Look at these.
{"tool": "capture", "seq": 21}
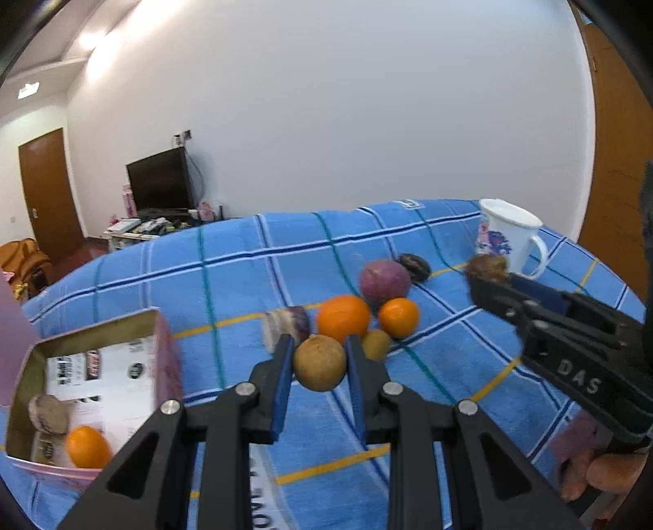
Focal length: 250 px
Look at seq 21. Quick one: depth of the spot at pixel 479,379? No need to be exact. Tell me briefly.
0.17 metres, roughly.

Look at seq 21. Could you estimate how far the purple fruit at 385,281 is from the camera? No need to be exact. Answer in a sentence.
The purple fruit at 385,281 sits about 0.23 metres away.

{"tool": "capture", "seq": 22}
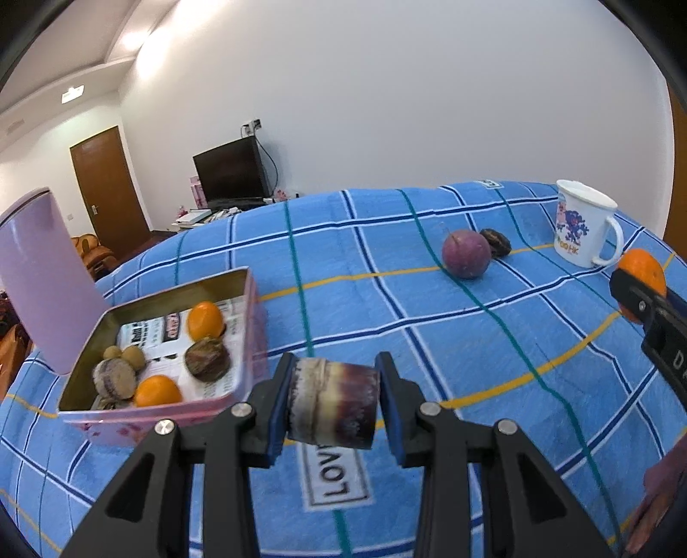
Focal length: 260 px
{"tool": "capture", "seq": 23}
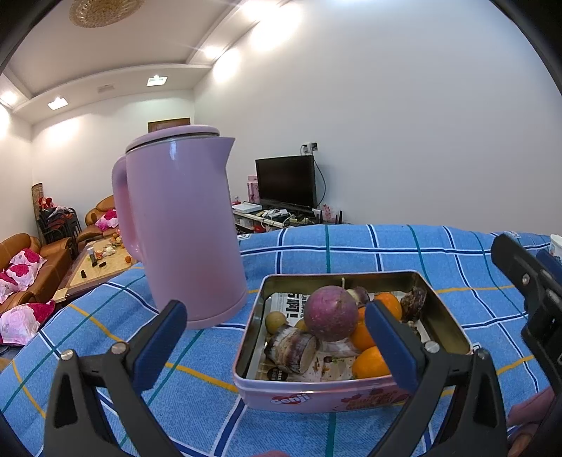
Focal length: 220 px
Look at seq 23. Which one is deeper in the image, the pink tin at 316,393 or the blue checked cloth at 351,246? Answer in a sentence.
The blue checked cloth, it's more distant.

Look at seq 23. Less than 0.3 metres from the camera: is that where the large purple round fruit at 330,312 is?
yes

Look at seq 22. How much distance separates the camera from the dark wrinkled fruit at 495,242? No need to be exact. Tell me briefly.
Roughly 0.26 metres from the viewpoint.

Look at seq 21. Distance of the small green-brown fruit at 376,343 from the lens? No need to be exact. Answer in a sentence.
It's about 0.19 metres away.

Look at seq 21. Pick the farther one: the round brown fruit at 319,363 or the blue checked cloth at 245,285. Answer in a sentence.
The farther one is the blue checked cloth.

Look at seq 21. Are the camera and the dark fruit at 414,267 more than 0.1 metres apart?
yes

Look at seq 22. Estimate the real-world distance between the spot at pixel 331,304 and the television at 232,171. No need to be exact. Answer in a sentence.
I'd say 1.79 metres.

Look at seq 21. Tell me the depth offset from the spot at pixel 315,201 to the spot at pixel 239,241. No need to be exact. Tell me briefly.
Around -1.04 metres, I think.

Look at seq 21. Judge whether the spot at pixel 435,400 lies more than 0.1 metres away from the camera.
yes

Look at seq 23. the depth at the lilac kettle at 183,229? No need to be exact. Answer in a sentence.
That's 0.21 metres.

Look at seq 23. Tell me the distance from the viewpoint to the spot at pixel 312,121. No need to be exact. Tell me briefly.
Estimated at 1.63 metres.

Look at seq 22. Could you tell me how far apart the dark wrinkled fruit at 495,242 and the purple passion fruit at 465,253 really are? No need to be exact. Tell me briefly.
Best guess: 0.07 metres.

